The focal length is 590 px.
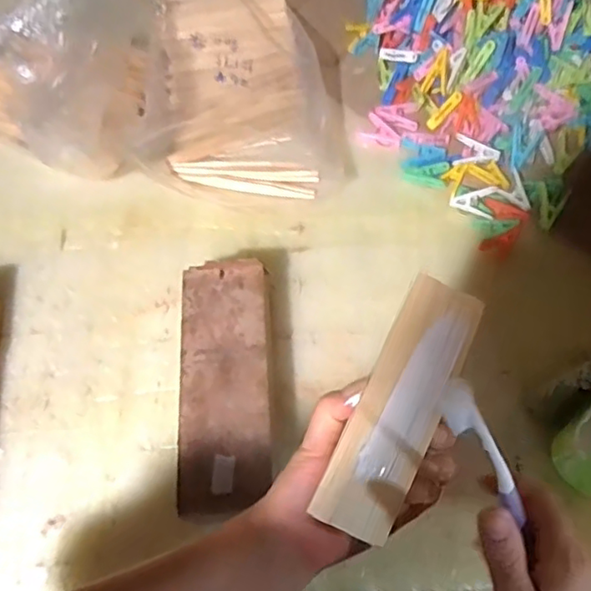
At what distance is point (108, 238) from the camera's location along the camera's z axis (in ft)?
2.354

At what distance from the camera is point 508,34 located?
746mm

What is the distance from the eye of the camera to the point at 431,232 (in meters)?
0.689

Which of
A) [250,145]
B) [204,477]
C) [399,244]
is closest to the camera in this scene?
[204,477]

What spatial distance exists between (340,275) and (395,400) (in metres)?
0.337

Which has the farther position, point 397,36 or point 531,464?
point 397,36

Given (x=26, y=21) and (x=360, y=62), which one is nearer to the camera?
(x=26, y=21)

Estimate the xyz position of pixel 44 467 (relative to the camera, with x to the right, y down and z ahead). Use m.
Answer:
(-0.242, 0.171, 0.594)

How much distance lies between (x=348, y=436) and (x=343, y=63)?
2.025 feet

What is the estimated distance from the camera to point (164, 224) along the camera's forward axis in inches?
28.30

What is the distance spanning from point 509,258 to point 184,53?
1.602 ft

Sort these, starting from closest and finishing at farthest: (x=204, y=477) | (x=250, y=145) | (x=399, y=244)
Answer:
(x=204, y=477) → (x=399, y=244) → (x=250, y=145)

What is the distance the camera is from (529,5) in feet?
2.440

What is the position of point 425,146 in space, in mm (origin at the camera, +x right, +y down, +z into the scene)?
(164, -180, 736)

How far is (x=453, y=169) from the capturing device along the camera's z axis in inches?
28.03

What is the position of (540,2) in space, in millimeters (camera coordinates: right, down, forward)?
(306, -357, 739)

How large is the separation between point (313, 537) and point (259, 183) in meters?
0.487

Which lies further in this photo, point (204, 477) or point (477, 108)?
point (477, 108)

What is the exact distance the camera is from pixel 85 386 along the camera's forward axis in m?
0.629

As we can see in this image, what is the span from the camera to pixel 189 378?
0.565 metres

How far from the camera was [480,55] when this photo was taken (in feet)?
2.425

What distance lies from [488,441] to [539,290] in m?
0.385

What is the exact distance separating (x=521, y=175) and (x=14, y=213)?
0.604 m
